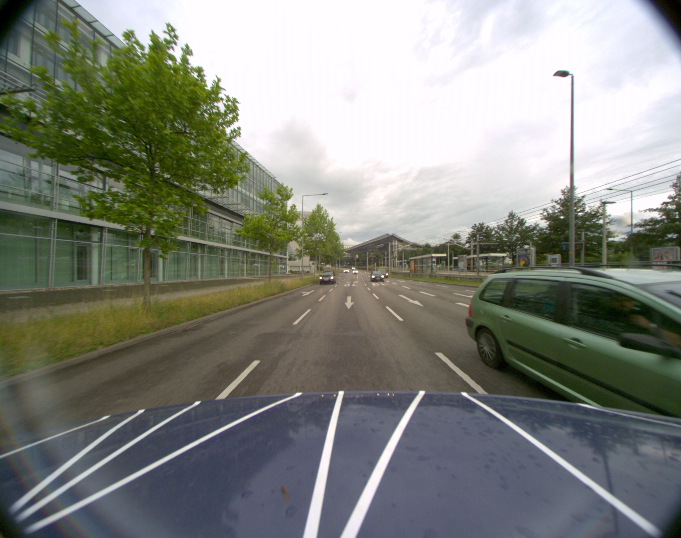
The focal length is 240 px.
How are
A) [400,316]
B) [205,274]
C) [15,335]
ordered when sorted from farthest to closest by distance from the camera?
[205,274]
[400,316]
[15,335]

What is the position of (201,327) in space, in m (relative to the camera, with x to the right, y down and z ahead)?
(-4.53, 1.82, 7.75)

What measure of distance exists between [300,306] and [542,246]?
44517 millimetres

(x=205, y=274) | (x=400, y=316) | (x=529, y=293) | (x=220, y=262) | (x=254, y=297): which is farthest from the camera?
(x=220, y=262)

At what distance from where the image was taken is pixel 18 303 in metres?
10.2

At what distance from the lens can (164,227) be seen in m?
7.00

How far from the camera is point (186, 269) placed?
23.7 meters

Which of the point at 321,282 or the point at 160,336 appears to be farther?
the point at 321,282

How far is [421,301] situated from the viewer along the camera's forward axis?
1259 cm

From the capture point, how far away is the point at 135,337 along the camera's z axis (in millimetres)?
5880

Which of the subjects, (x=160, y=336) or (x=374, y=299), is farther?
(x=374, y=299)

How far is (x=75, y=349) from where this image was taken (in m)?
4.84

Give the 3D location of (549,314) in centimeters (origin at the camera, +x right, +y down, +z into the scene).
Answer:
(237, 49, 273)

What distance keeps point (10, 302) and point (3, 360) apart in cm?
1037

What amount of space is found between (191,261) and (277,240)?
11.6 metres

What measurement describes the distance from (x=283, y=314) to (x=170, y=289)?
12647mm

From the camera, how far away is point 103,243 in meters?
16.0

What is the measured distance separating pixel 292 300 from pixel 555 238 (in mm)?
41621

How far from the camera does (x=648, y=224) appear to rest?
27.7 m

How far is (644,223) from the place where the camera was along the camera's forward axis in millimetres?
27652

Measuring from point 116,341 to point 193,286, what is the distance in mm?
16155

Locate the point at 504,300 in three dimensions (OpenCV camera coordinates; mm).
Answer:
(2292, 412, 3364)

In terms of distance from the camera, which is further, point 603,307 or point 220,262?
point 220,262
